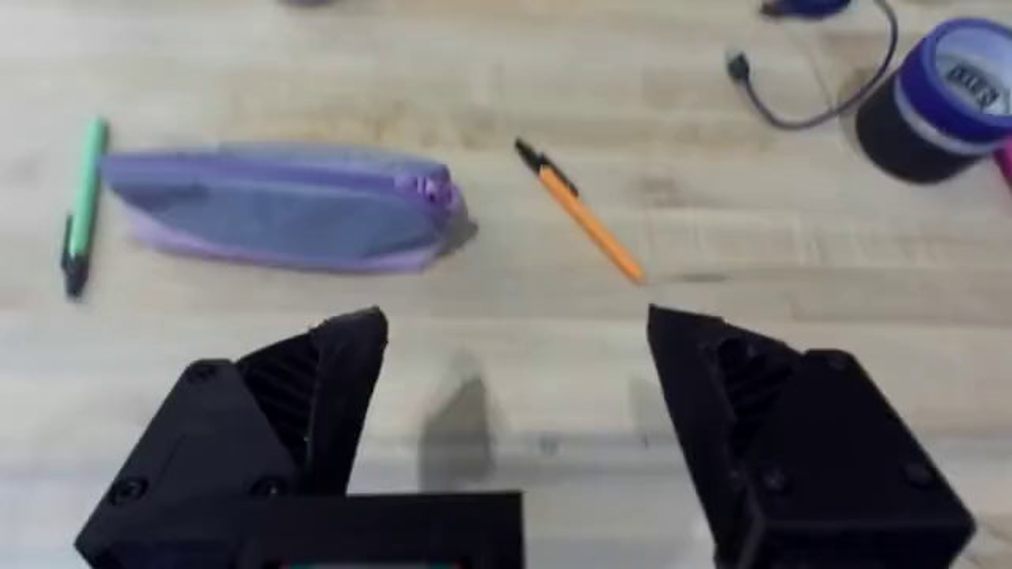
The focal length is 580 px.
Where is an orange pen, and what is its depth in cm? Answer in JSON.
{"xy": [557, 182], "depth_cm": 43.9}
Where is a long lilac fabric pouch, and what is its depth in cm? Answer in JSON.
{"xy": [290, 204], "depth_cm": 34.7}
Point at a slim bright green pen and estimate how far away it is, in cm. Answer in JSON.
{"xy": [75, 261], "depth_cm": 39.5}
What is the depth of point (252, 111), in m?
0.452
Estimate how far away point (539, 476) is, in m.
0.380
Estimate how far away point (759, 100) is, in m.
0.487
